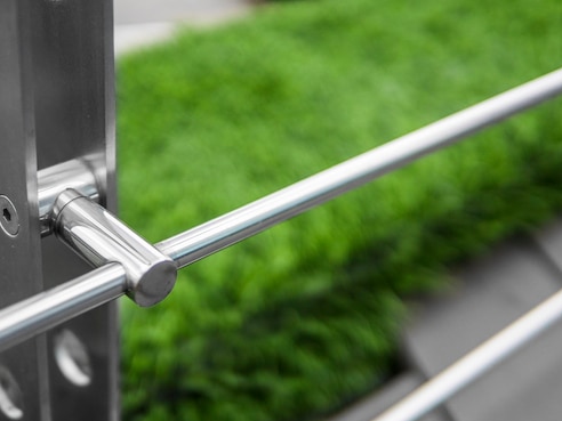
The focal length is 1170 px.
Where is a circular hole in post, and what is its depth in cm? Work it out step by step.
Position in the image: (72, 358)
Edges: (61, 331), (85, 386)
Apparent span = √((85 - 61)² + (386 - 331)²) = 60 px
True span ≈ 2.3 cm
Distance = focal length × true span / apparent span = 1170 × 2.3 / 60 = 44.9 cm
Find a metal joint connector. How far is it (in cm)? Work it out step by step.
Position in the image: (113, 247)
Edges: (55, 201), (171, 290)
Apparent span = √((171 - 55)² + (290 - 201)²) = 146 px
True span ≈ 4.6 cm
Distance = focal length × true span / apparent span = 1170 × 4.6 / 146 = 36.9 cm
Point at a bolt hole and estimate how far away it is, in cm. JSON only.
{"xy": [5, 391], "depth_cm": 44.6}
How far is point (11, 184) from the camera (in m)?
0.377
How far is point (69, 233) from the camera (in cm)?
38.1
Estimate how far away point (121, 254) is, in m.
0.360
